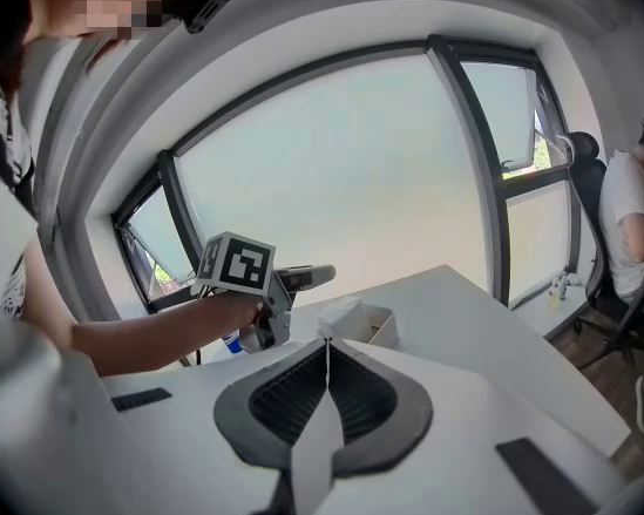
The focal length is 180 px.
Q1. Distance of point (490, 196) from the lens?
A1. ~635mm

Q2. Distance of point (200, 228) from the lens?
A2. ~965mm

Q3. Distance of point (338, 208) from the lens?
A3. ~837mm

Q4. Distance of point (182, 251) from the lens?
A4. ~1036mm

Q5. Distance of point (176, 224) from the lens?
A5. ~887mm

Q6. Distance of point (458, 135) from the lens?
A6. ~642mm

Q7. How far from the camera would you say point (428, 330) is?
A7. ~307mm

